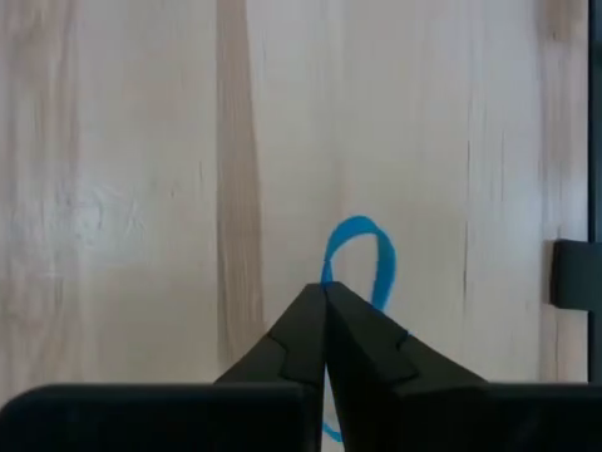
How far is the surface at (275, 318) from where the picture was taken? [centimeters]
13.8
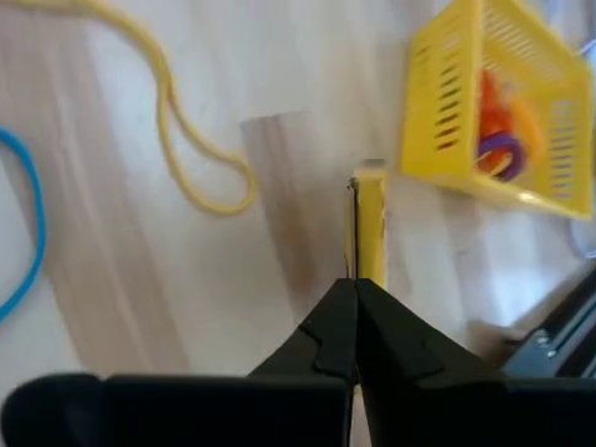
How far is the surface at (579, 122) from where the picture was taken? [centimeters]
27.7
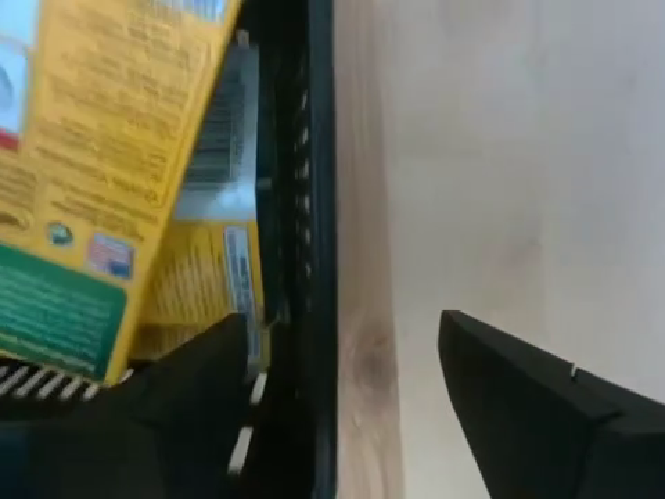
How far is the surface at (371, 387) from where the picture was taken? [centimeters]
14.3
